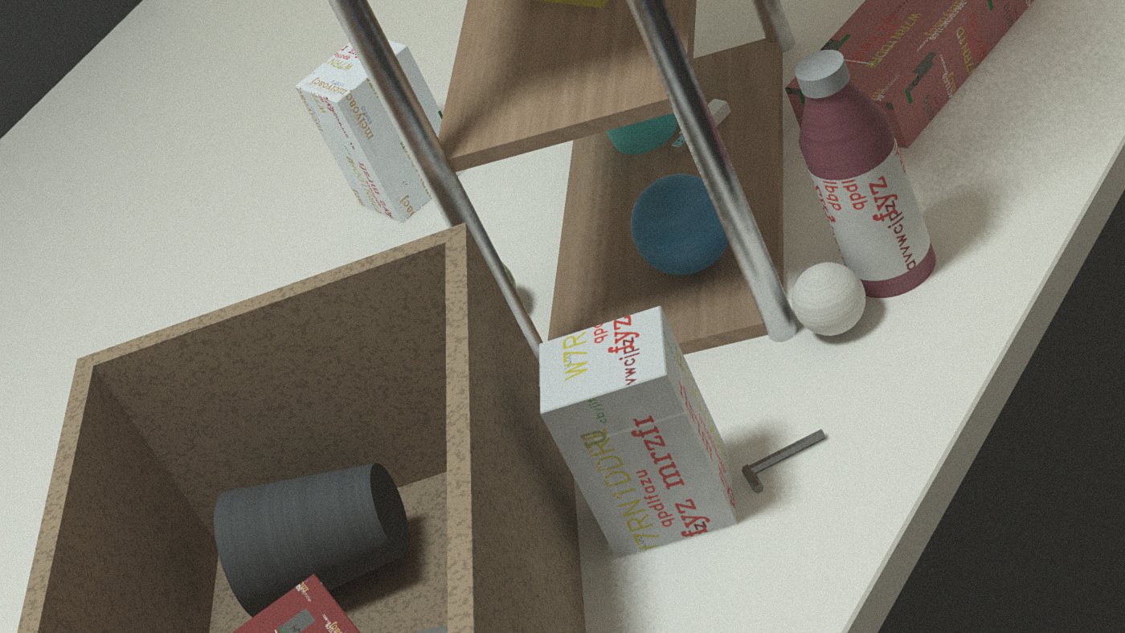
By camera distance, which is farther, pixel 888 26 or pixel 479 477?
pixel 888 26

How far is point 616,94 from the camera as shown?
1.22 m

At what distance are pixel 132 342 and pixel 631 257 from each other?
349 millimetres

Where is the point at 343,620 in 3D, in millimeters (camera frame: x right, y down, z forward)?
(-122, 170, 1147)

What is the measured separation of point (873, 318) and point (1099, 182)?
0.17 metres

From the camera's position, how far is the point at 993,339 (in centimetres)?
122.7

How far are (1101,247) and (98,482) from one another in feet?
4.80

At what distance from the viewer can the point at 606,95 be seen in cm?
122.4

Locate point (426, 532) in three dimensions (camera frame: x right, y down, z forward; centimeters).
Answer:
(-8.5, 13.5, 128.4)

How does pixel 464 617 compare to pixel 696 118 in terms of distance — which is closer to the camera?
pixel 464 617

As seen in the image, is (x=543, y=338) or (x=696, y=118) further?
(x=543, y=338)

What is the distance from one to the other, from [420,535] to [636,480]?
180mm

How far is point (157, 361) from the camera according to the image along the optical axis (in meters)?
1.25

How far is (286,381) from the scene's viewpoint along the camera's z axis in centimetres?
127.0

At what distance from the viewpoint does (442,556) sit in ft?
4.14

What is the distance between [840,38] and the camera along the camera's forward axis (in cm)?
145.9

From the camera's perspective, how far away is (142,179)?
177.7 centimetres
